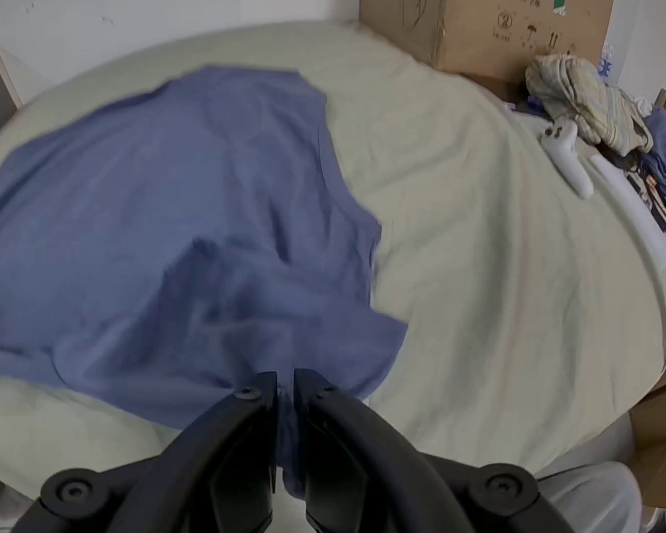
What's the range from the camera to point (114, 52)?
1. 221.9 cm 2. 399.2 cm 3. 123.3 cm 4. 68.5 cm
4.
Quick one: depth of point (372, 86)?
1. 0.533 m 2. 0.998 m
1.
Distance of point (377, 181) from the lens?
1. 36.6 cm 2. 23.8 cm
1.
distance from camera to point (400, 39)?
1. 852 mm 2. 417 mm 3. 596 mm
3.
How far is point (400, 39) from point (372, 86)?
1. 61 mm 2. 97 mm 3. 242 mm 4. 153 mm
3.
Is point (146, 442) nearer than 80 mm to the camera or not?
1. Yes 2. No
2.
